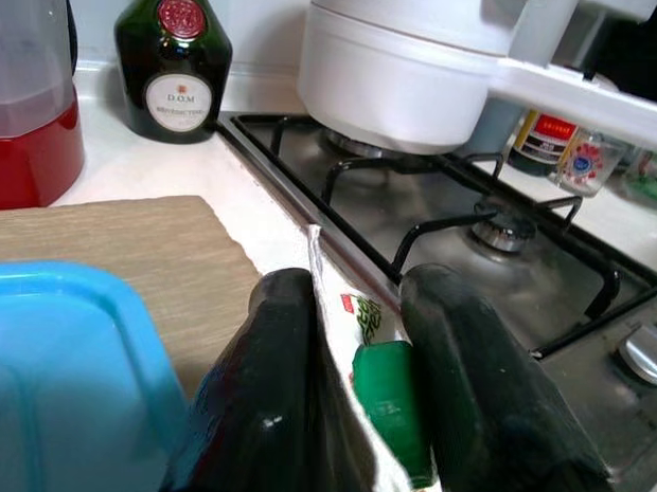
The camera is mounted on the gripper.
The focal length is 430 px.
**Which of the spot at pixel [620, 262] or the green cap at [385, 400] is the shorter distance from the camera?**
green cap at [385, 400]

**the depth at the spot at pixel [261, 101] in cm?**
54.8

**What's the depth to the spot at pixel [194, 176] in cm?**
37.3

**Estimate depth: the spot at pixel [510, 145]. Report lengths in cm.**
62.6

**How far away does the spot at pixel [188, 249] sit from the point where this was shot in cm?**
28.0

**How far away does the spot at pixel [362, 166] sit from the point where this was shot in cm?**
36.9

